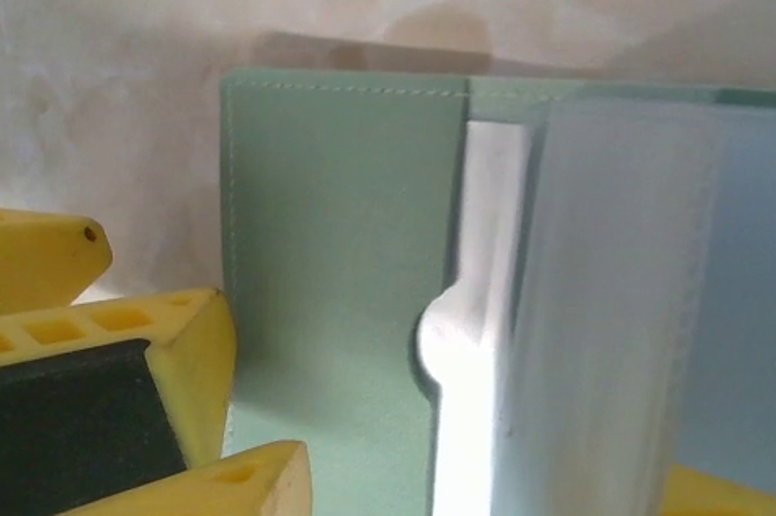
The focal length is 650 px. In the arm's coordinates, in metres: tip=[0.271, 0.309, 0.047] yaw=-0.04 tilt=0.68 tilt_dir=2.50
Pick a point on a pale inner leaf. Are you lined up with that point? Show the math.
Pale inner leaf: pixel (611, 371)
Spot straight below the gripper: (539, 399)
Gap right in the picture ≈ 0.023 m
Gap up in the picture ≈ 0.017 m
Picture right, in the arm's axes = (cos(yaw), sin(yaw)) = (cos(-0.04), sin(-0.04)) = (0.999, -0.040)
Picture up, in the arm's axes = (-sin(yaw), cos(yaw)) = (0.040, 0.999)
Move = gap right * picture right + gap up * picture up = 0.023 * (0.999, -0.040) + 0.017 * (0.040, 0.999) = (0.024, 0.016) m
Target = tip + move = (0.271, 0.309) + (0.024, 0.016) = (0.295, 0.325) m
Distance to move = sqrt(0.024^2 + 0.016^2) = 0.029 m
Lined up (within 0.02 m)? 0.029 >= 0.02, so no
